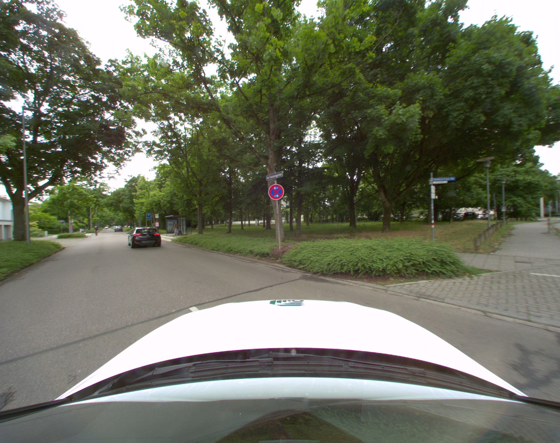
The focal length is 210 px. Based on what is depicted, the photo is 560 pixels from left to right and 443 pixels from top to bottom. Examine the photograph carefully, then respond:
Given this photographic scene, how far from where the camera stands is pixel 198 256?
1037 cm

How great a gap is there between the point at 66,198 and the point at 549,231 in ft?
170

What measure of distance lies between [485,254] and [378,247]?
4.81 m

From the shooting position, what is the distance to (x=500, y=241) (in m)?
9.73

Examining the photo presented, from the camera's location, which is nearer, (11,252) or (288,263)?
(288,263)

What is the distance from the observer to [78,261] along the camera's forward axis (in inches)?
393

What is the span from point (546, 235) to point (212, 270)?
16.9 meters

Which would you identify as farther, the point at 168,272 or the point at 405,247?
the point at 168,272

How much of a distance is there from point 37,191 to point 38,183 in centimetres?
90

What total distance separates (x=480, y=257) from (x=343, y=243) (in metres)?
4.72

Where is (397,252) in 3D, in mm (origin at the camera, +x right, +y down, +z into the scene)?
(2987, 834, 5519)

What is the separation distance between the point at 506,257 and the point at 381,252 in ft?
15.5

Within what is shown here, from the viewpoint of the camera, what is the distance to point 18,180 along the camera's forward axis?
1388cm

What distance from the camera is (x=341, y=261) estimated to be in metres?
5.71

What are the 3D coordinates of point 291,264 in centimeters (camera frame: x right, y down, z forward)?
(27, 147, 704)

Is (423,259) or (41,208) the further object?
(41,208)

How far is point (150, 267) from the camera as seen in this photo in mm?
7889

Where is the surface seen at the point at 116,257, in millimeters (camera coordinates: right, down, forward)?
(-8550, 1883, 10701)

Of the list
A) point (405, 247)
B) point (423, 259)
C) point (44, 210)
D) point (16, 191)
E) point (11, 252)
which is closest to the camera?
point (423, 259)

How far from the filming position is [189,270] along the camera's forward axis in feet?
22.8

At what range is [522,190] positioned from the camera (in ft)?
84.1

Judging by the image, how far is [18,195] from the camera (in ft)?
44.8

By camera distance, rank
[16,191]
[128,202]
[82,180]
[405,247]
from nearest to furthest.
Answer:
[405,247], [16,191], [82,180], [128,202]
